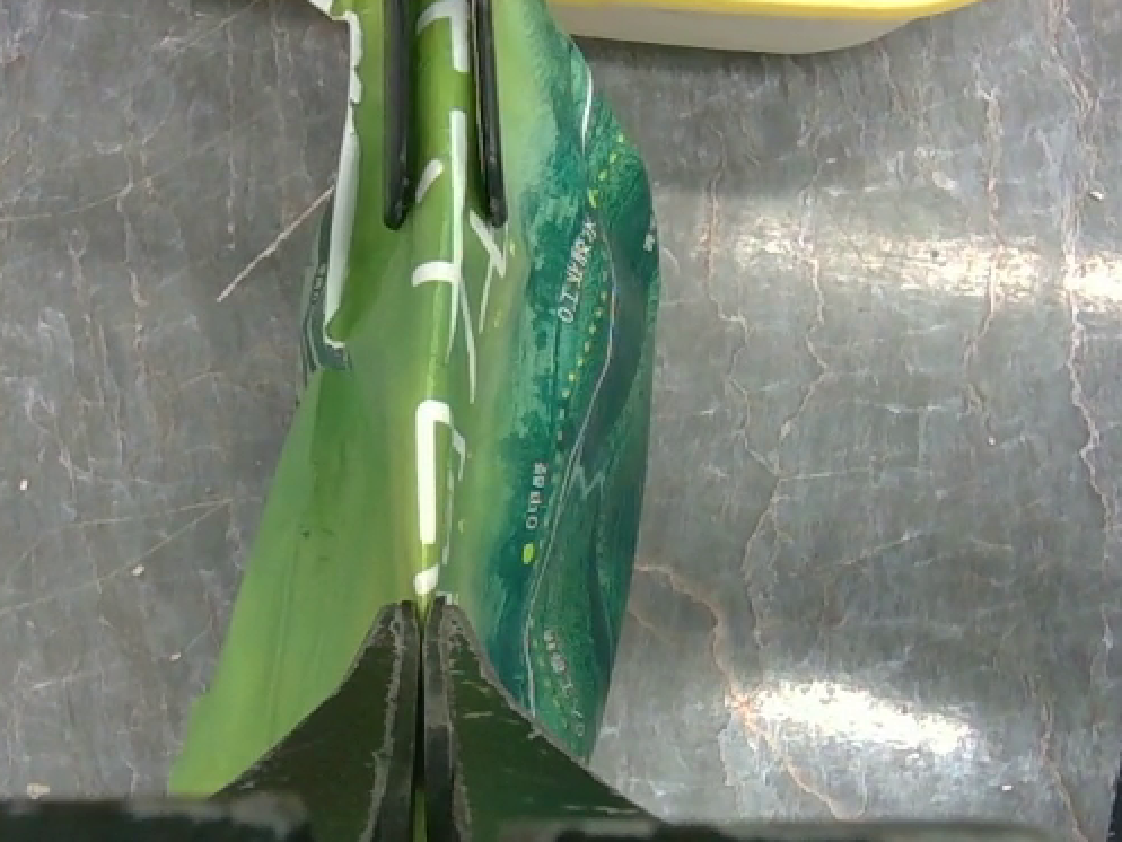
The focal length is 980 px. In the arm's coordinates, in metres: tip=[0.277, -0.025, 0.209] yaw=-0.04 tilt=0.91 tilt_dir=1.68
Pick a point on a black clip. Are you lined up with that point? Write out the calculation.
Black clip: pixel (484, 186)
Where the gripper would land if lowered straight down: (480, 599)
Gap right in the image ≈ 0.007 m
Gap up in the image ≈ 0.073 m
Image right, in the arm's axes = (cos(yaw), sin(yaw)) = (cos(-0.04), sin(-0.04)) = (0.999, -0.040)
Image up, in the arm's axes = (-sin(yaw), cos(yaw)) = (0.040, 0.999)
Move = gap right × image right + gap up × image up = 0.007 × (0.999, -0.040) + 0.073 × (0.040, 0.999) = (0.010, 0.073) m
Target = tip + move = (0.277, -0.025) + (0.010, 0.073) = (0.287, 0.048) m
Length of the move = √(0.010² + 0.073²) = 0.074 m
Lined up (within 0.02 m)? 0.074 ≥ 0.02, so no
